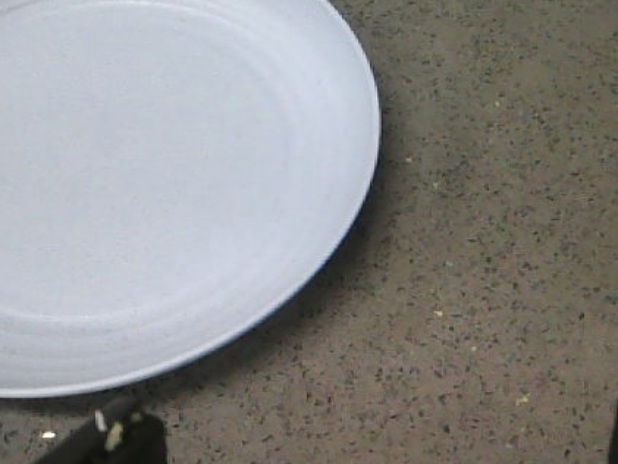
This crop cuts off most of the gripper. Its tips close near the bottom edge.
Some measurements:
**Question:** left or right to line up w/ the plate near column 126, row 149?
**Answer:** left

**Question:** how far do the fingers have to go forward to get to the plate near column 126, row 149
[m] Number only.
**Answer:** 0.200

